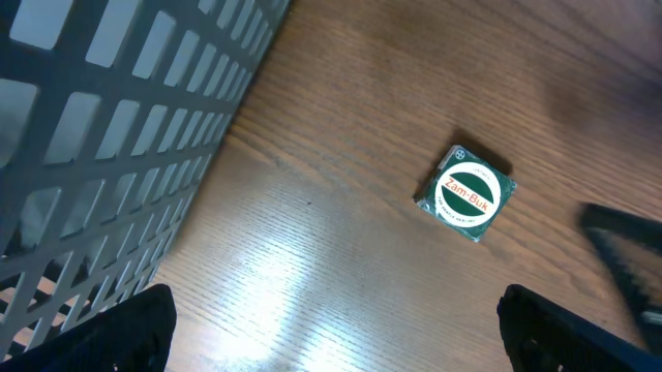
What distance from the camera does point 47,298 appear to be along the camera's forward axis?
0.482 feet

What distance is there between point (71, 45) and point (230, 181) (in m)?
0.24

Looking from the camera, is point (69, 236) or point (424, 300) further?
point (424, 300)

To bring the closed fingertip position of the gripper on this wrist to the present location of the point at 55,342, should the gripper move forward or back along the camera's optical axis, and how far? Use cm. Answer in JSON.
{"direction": "back", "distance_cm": 3.0}

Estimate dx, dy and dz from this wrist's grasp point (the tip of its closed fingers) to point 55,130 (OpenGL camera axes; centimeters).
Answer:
(-8.5, 5.1, -0.8)

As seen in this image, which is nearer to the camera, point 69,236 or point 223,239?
point 69,236

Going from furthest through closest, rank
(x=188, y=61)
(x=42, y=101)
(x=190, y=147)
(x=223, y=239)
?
(x=223, y=239), (x=190, y=147), (x=188, y=61), (x=42, y=101)

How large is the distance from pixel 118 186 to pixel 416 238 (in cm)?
24.9

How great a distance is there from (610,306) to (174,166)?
399 millimetres

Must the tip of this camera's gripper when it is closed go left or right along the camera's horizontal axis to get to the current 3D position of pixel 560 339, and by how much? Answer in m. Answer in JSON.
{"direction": "right", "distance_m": 0.047}

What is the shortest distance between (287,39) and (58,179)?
0.24m

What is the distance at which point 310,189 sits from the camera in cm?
32.4

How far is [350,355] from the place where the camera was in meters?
0.34

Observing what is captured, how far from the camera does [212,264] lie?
33.9 cm

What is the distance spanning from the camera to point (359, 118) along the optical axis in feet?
1.03

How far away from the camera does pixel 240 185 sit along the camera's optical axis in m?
0.33

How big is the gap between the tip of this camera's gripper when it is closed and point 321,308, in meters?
0.26

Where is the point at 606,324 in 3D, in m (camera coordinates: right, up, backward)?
(0.261, -0.132, -0.317)

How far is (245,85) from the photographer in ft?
0.93

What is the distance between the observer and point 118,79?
121 millimetres

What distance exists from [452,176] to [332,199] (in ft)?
0.36

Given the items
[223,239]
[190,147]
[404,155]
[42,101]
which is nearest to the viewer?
[42,101]

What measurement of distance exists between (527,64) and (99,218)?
0.34 metres

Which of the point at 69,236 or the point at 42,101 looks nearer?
the point at 42,101

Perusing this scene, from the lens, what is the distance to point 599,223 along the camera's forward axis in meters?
0.18

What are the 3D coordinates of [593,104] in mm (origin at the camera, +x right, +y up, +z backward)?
(232, 74, -297)

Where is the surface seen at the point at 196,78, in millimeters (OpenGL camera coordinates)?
(-74, 59, -180)
